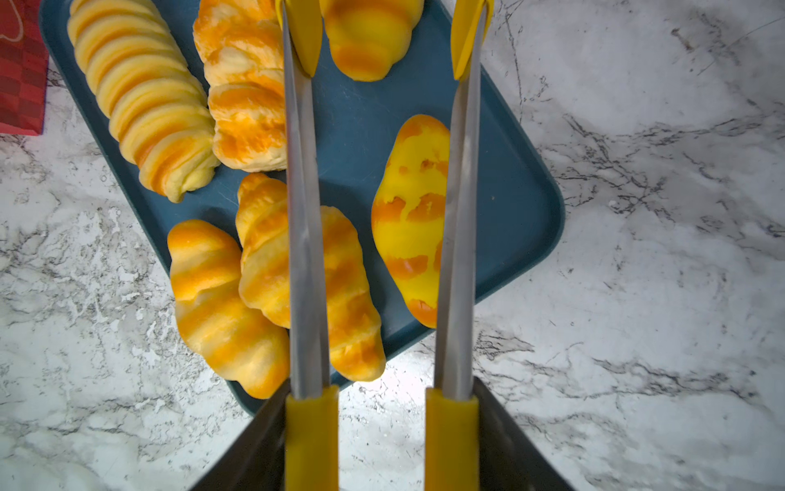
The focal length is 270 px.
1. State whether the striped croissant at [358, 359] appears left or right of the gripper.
left
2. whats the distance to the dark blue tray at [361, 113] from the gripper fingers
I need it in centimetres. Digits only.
17.9
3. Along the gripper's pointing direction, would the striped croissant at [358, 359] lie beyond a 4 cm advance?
yes
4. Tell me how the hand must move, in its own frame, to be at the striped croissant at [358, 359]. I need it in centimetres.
1.7 to the left, then 5.3 down, then 6.1 forward
